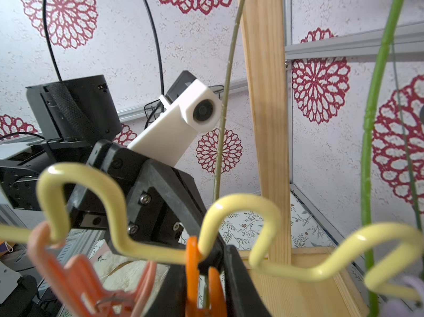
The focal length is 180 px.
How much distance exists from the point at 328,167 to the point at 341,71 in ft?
0.735

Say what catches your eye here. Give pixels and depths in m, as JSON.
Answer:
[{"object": "orange clothespin", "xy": [191, 257], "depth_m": 0.068}]

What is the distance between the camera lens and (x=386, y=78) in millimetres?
295

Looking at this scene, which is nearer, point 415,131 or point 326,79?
point 415,131

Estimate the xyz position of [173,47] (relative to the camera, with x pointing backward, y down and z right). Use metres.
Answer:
(-0.492, -0.291, -0.109)

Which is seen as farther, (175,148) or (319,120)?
(319,120)

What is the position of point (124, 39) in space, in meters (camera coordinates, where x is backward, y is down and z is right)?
(-0.467, -0.299, -0.236)

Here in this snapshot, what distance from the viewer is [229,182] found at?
707 millimetres

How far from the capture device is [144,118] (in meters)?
0.559

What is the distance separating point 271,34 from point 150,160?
199 mm

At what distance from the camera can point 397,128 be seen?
11.70 inches

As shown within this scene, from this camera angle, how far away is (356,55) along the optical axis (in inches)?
12.99

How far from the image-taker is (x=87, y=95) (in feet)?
0.492

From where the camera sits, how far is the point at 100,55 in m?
0.473

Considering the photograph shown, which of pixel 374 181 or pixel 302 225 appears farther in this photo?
pixel 302 225

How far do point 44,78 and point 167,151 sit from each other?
567mm

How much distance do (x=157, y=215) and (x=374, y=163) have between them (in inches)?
16.45

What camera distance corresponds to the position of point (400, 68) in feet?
0.891
